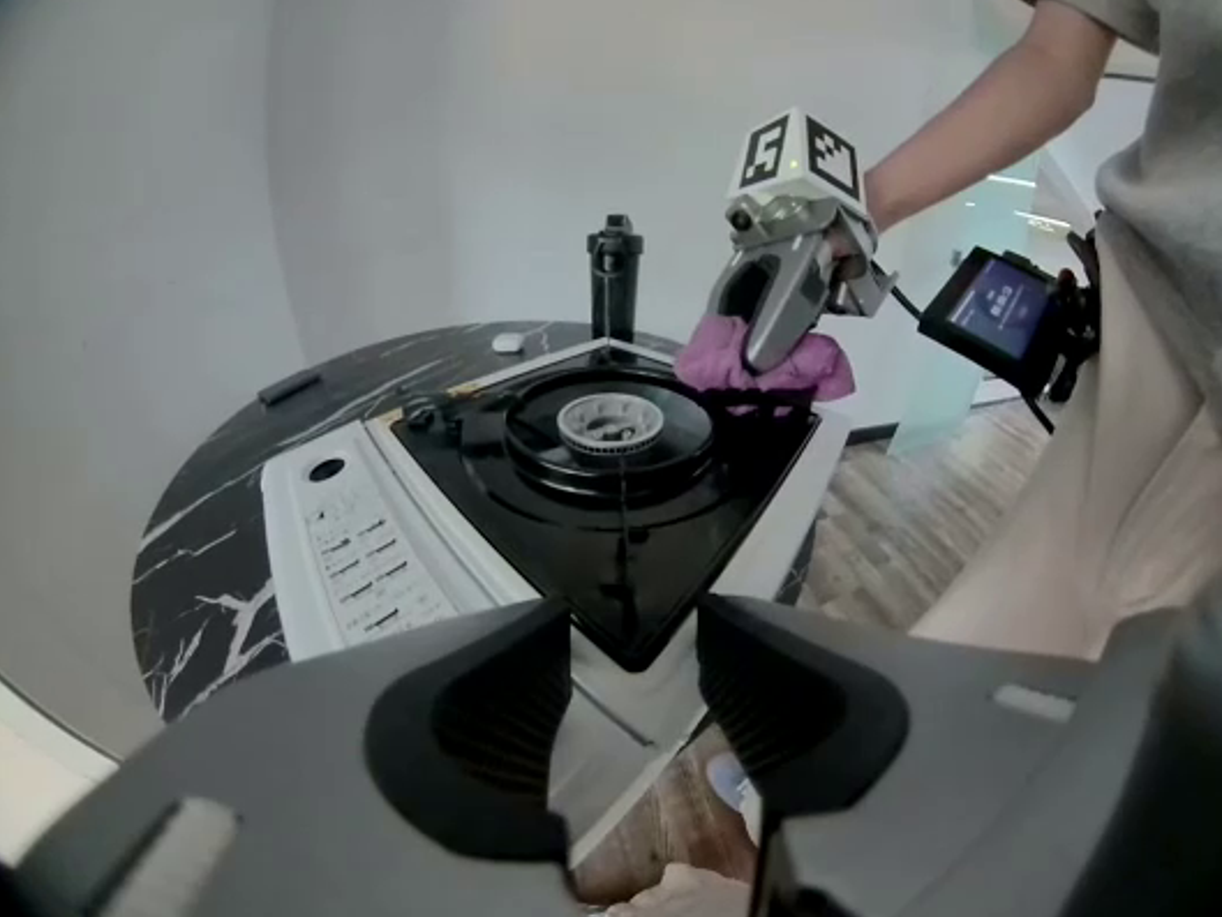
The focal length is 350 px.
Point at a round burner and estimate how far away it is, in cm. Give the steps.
Pixel: (604, 426)
Endpoints: (557, 425), (661, 425)
Span in the image = 661 - 557 = 104 px
True span ~ 6.6 cm
Distance from the camera = focal length * true span / span in the image = 350 * 6.6 / 104 = 22.2 cm
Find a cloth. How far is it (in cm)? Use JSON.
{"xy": [712, 363], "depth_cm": 22.9}
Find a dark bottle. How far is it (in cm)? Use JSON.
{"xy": [613, 248], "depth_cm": 48.1}
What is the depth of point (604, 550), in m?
0.134
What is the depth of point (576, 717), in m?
0.079
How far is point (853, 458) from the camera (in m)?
1.724
